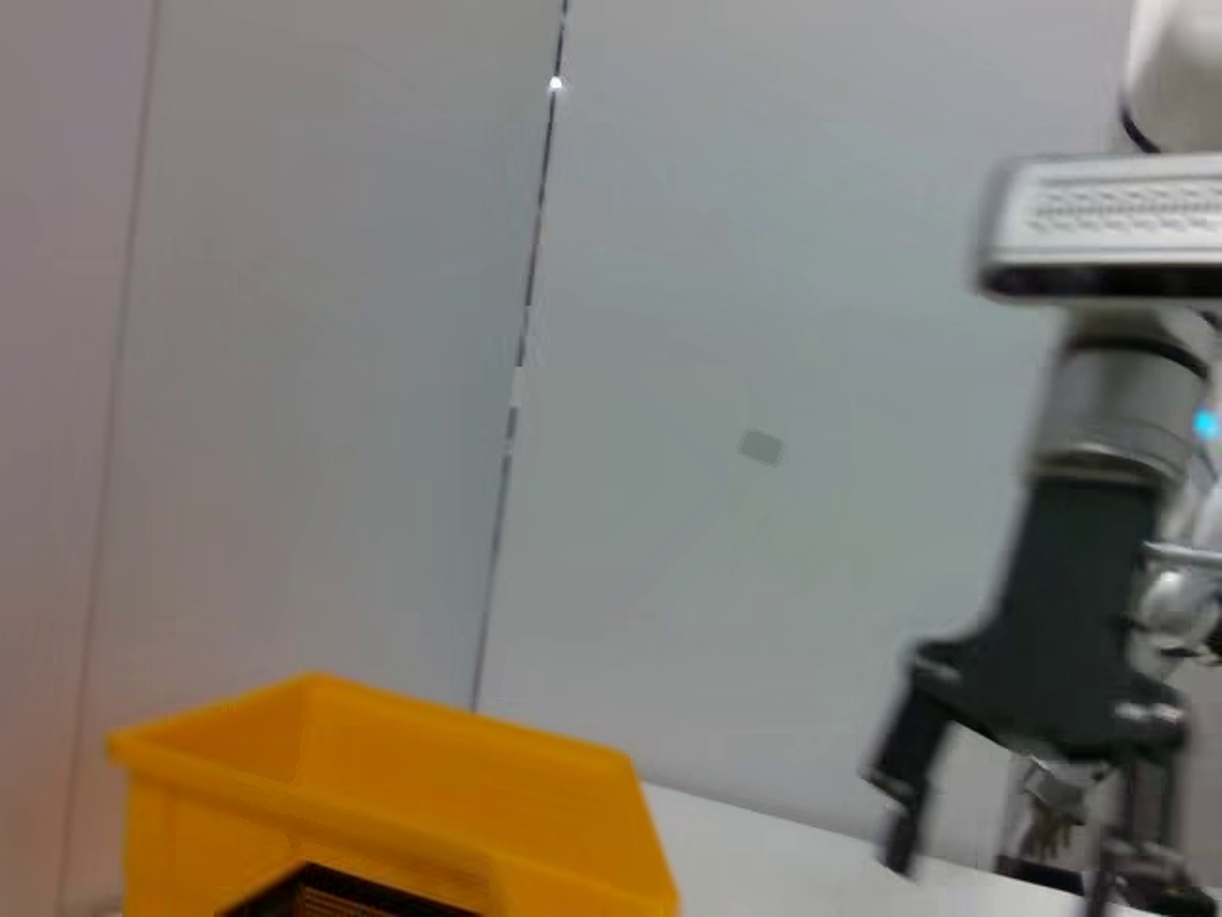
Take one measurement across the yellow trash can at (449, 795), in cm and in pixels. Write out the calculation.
True size ~ 21.9 cm
Opposite edges: (130, 795), (640, 795)
Size in the image = 640 - 130 = 510 px
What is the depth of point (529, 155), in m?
0.858
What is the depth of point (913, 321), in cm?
80.5
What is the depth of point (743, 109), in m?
0.833
